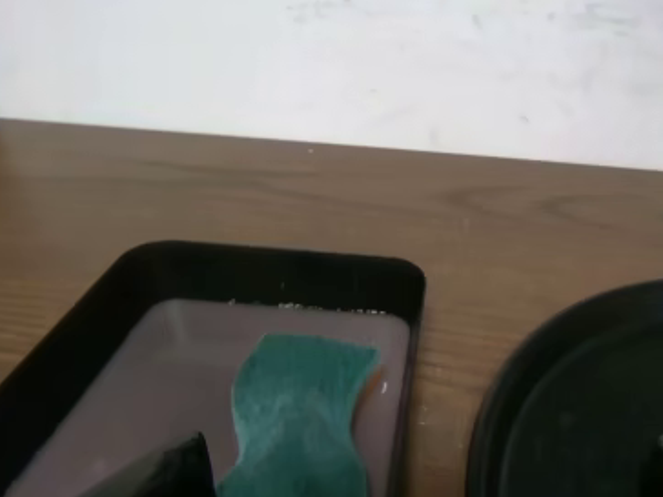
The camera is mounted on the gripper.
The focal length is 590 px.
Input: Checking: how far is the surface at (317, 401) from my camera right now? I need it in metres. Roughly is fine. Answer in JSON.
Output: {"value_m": 0.28}
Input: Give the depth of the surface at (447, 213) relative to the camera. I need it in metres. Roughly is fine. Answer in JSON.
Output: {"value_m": 0.49}
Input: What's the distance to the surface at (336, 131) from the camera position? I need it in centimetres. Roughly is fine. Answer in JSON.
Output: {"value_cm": 62}
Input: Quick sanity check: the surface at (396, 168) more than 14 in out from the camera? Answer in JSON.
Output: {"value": true}
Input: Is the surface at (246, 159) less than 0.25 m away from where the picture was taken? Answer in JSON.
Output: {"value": false}
